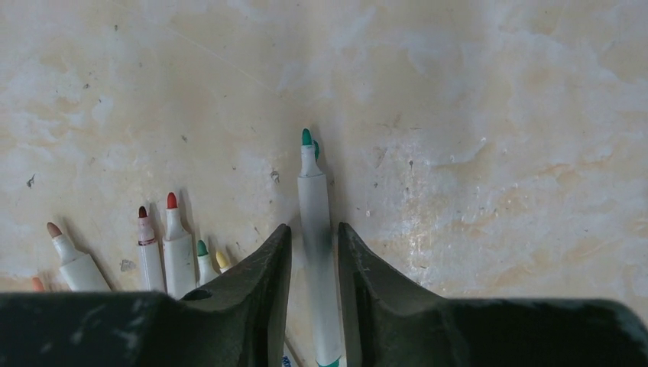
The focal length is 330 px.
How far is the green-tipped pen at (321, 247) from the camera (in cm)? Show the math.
Physical span ≈ 1.2 cm
Opposite edges: (305, 249), (331, 247)
Span in pixels = √((331 − 305)² + (249 − 247)²) = 26 px
Distance = focal length × physical span / span in pixels = 330 × 1.2 / 26 = 15.2 cm
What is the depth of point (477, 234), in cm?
15.0
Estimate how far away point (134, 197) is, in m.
0.152
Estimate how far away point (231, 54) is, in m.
0.141
